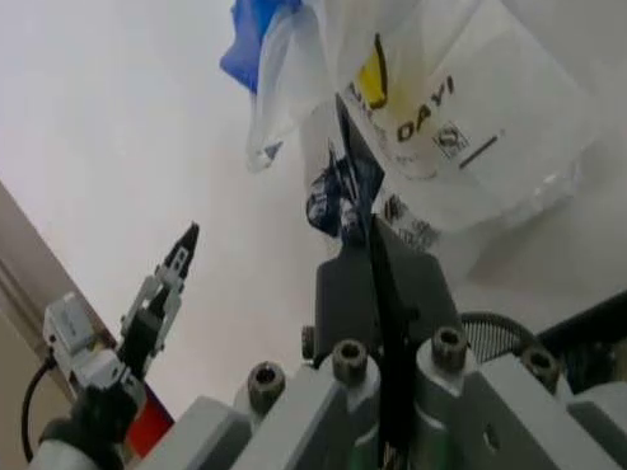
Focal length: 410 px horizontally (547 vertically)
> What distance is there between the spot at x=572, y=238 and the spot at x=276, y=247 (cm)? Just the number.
43.6
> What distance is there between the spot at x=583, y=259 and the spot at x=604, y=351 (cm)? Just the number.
10.1
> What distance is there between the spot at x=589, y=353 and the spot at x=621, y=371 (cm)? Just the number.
4.0
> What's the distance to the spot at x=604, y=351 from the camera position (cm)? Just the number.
53.5
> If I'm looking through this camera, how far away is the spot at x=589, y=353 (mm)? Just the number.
542
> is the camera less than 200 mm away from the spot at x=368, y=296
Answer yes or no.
yes
